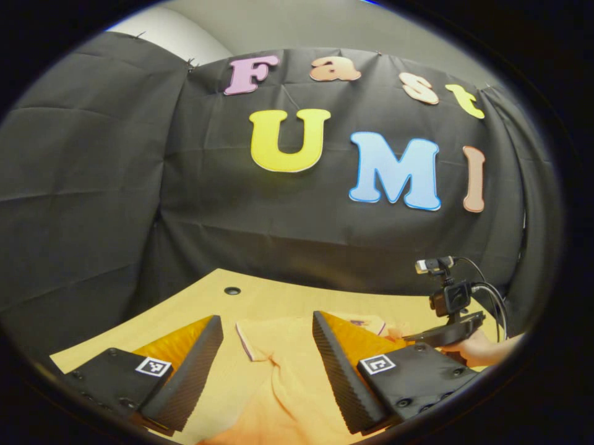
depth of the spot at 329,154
0.759 m
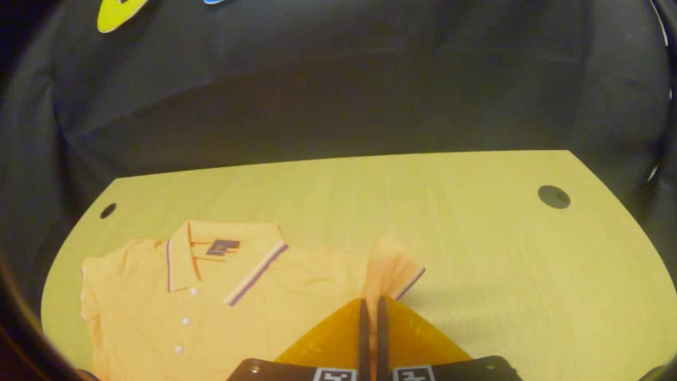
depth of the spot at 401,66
0.324 m
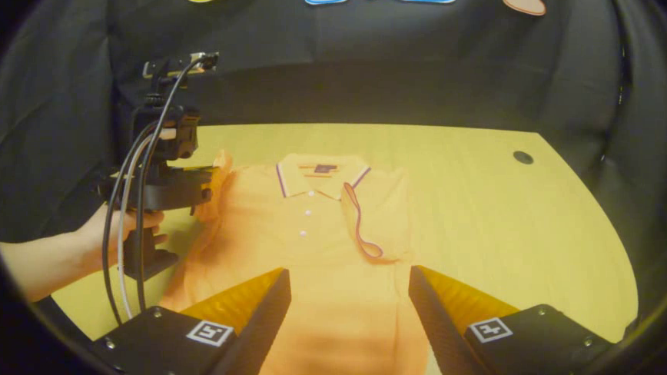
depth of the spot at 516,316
0.067 m
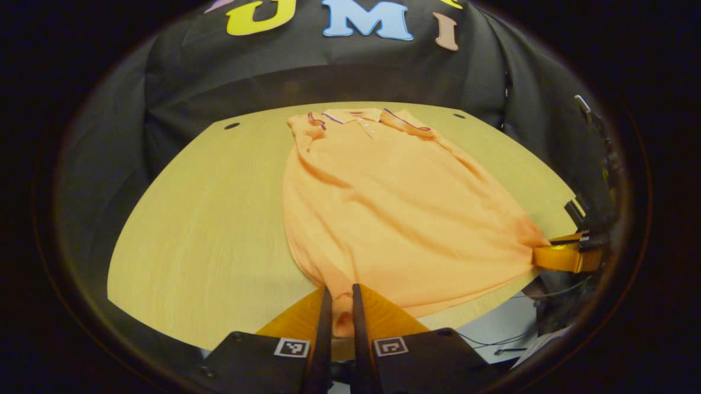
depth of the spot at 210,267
0.159 m
